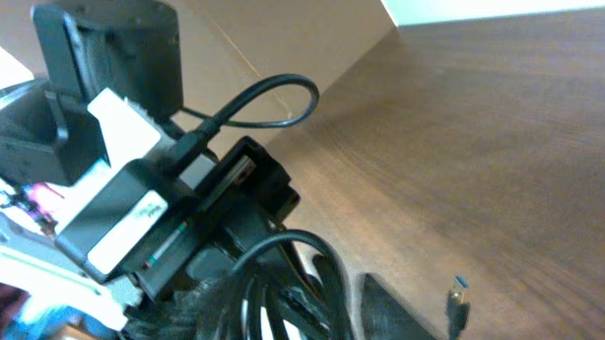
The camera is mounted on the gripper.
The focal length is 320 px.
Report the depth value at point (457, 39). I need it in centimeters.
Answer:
The camera is 68.5 centimeters from point (457, 39).
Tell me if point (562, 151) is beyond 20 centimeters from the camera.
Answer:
yes
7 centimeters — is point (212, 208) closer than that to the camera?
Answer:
no
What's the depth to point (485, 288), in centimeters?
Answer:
It's roughly 31.7 centimeters from the lens.
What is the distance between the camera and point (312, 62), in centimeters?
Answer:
About 93.2 centimeters.
